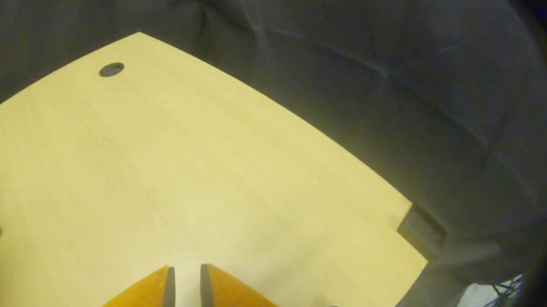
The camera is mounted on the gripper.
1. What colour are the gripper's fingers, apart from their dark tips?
Orange-yellow
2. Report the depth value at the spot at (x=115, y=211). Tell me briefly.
23.3 centimeters or so.
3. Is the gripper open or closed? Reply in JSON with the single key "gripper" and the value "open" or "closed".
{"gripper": "open"}
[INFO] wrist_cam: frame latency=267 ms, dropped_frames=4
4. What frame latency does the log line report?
267 ms
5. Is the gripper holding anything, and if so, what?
No, nothing
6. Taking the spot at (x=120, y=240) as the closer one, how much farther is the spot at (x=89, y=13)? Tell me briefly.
Approximately 23.3 centimeters.
